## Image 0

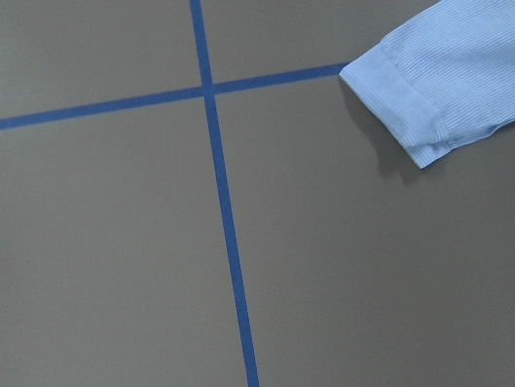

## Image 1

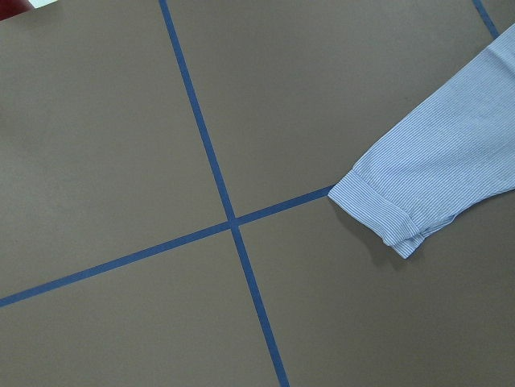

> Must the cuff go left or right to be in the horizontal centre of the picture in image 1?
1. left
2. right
1. left
